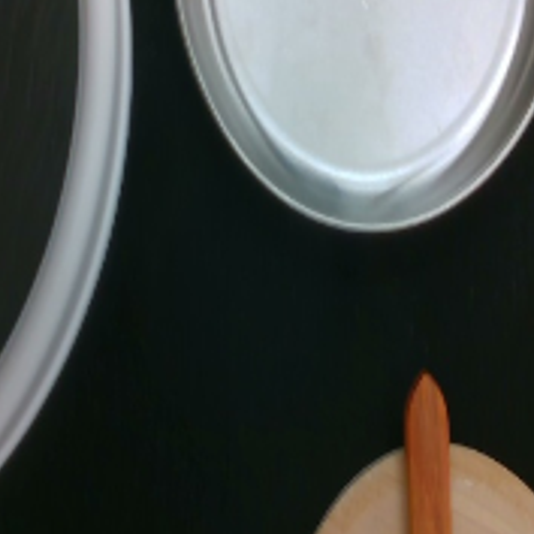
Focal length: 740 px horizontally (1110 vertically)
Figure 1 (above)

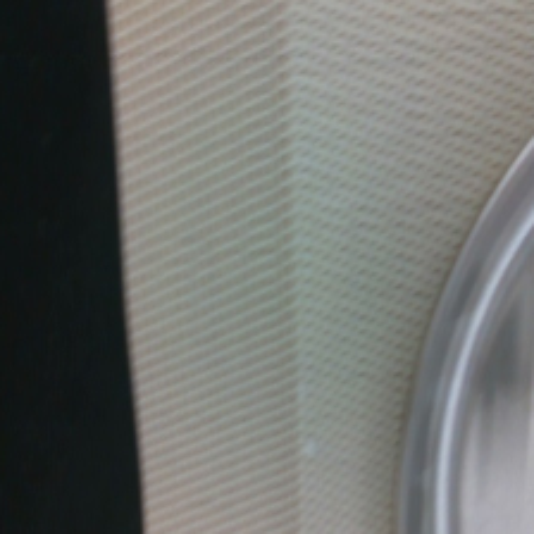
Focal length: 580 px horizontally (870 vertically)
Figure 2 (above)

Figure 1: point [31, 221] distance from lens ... 31cm
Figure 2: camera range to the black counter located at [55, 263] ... 16cm
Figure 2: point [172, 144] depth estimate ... 15cm
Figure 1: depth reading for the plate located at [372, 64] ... 32cm
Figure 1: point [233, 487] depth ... 31cm
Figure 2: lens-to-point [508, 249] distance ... 15cm
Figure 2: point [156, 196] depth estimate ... 15cm
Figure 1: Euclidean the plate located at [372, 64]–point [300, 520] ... 13cm
